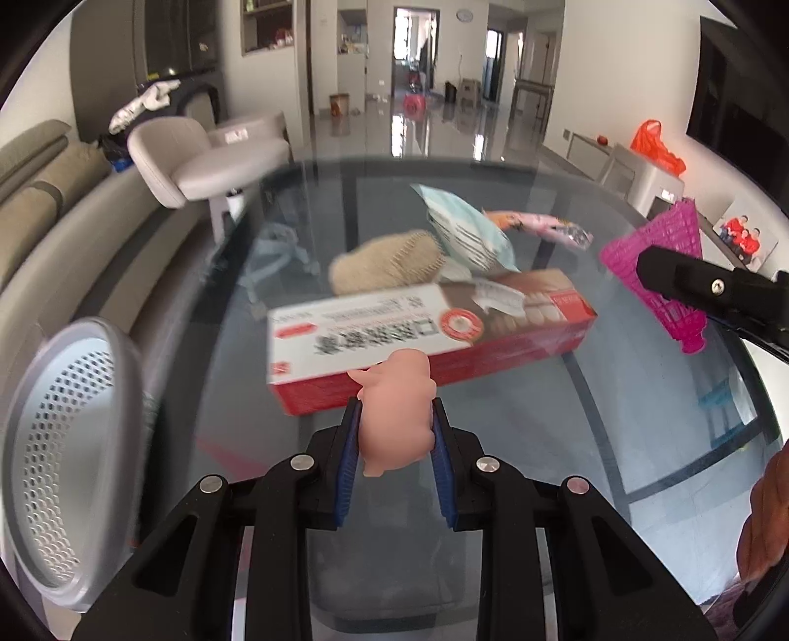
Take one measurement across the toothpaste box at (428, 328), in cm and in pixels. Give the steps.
Actual size ~ 6.0 cm
Edge pixels: (420, 285), (439, 385)
Apparent size = sqrt((439 - 420)**2 + (385 - 285)**2) = 102 px
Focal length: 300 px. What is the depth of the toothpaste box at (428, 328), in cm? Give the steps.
Depth = focal length * actual size / apparent size = 300 * 6.0 / 102 = 17.6 cm
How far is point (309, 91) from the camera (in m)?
2.687
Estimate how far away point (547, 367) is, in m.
0.198
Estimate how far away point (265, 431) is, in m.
0.161
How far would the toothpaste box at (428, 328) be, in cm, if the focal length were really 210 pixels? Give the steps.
Depth = focal length * actual size / apparent size = 210 * 6.0 / 102 = 12.4 cm
